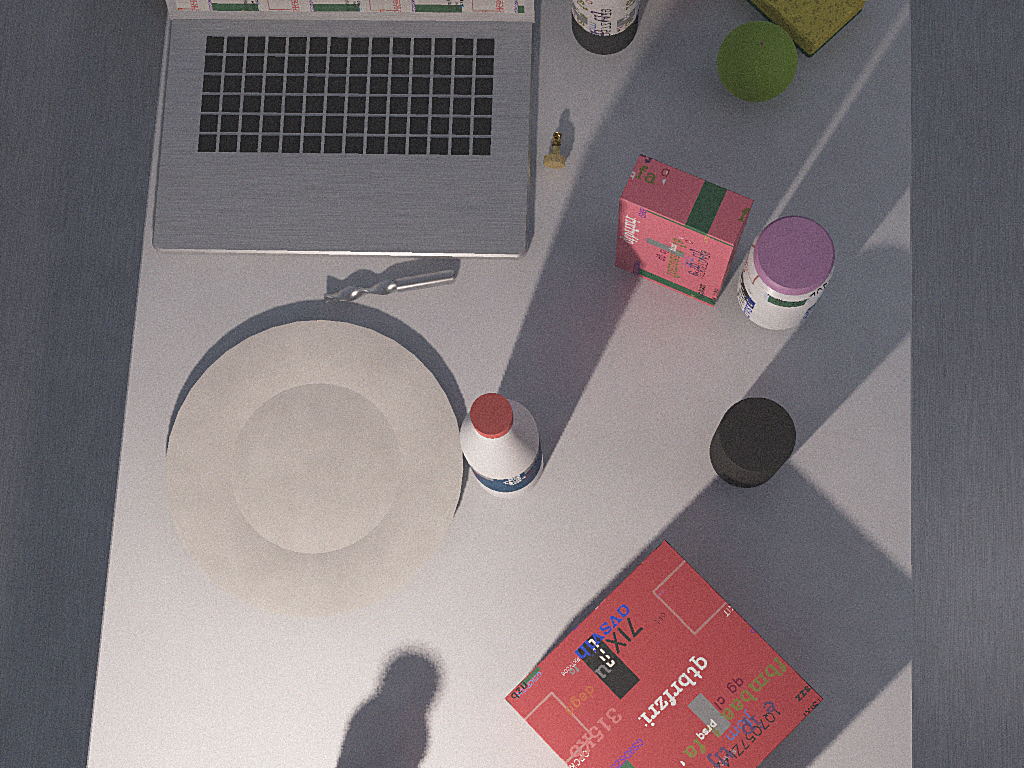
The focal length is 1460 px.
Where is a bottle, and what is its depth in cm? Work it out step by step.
Pixel: (502, 446)
Edge pixels: (468, 462), (536, 428)
Size in pixels = sqrt((536 - 468)^2 + (462 - 428)^2) = 76 px
Physical size: about 5.7 cm
Distance from the camera = focal length * physical size / size in pixels = 1460 * 5.7 / 76 = 109.5 cm
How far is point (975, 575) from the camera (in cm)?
211.6
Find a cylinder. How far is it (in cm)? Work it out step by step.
Pixel: (752, 442)
Edge pixels: (718, 426), (786, 460)
Size in pixels = sqrt((786 - 718)^2 + (460 - 426)^2) = 76 px
Physical size: about 5.9 cm
Distance from the camera = focal length * physical size / size in pixels = 1460 * 5.9 / 76 = 113.3 cm
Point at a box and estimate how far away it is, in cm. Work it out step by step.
Pixel: (679, 229)
Edge pixels: (619, 206), (734, 254)
Size in pixels = sqrt((734 - 619)^2 + (254 - 206)^2) = 125 px
Physical size: about 9.5 cm
Distance from the camera = focal length * physical size / size in pixels = 1460 * 9.5 / 125 = 111.0 cm
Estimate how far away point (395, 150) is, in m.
1.302
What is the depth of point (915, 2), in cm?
230.2
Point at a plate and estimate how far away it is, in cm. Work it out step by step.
Pixel: (314, 468)
Edge pixels: (247, 602), (381, 334)
Size in pixels = sqrt((381 - 247)^2 + (602 - 334)^2) = 300 px
Physical size: about 25.3 cm
Distance from the camera = focal length * physical size / size in pixels = 1460 * 25.3 / 300 = 123.1 cm
